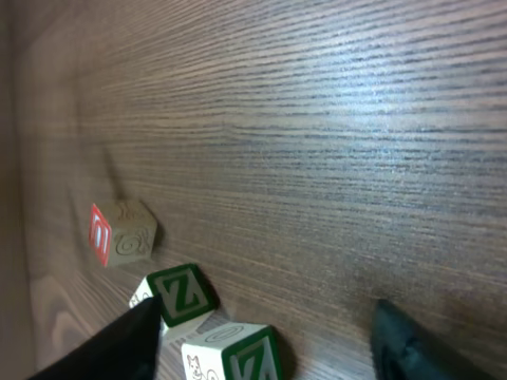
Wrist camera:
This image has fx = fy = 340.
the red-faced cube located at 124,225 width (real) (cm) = 4.2
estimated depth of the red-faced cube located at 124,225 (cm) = 20.4
